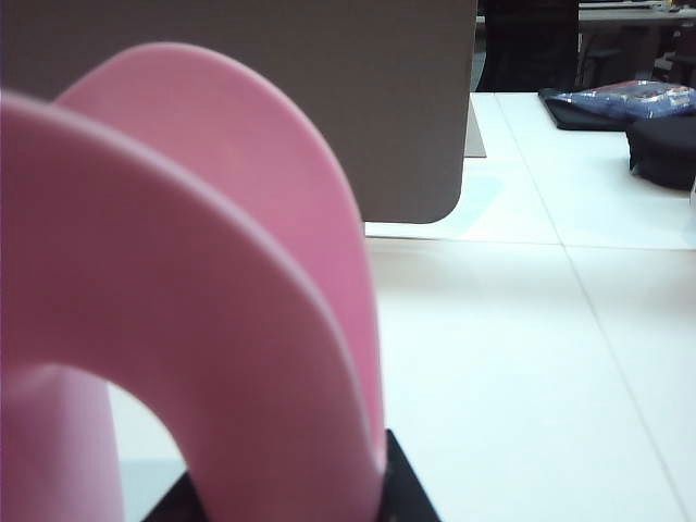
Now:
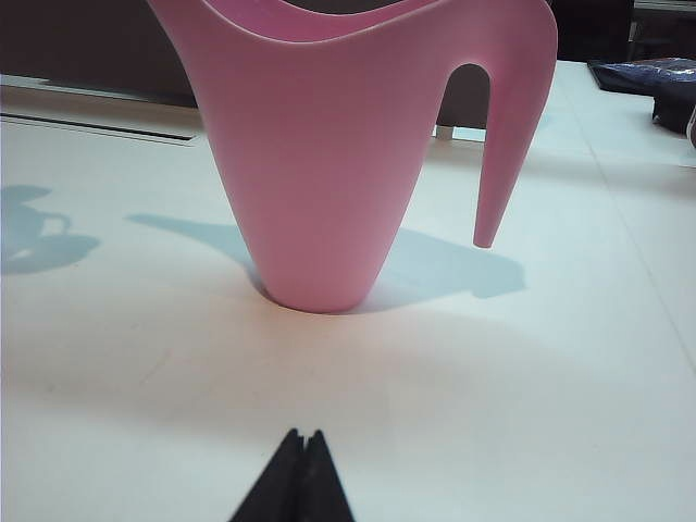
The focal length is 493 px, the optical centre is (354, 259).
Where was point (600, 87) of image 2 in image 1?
[558, 126]
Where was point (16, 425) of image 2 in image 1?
out of view
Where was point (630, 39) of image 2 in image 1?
[578, 50]
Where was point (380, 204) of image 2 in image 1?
out of view
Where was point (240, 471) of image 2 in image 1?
out of view
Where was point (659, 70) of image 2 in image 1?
[625, 98]
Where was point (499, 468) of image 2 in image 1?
out of view
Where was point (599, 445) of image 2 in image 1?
out of view
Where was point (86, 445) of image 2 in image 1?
out of view
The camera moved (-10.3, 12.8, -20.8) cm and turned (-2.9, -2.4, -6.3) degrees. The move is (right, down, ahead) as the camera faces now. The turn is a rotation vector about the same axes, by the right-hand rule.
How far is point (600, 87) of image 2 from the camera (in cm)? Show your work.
Same point in image 1: (558, 126)
Lens distortion: small
With the camera's turn undone = (558, 126) rotated by (2.9, 2.4, 6.3) degrees = (601, 121)
Parallax in y = 121 - 87 = 34 px
Pixels from centre = 121 - 259 = -138 px
Depth = (focal length * move down - pixels from centre * move ahead) / parallax = (493 * 12.8 - (-138) * (-20.8)) / 34 = (6310.4 - 2870.4) / 34 = 3440 / 34 = 101.2 cm
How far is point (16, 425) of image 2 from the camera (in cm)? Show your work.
Same point in image 1: out of view, so can't triangulate
Depth by eye ~ 26.6 cm
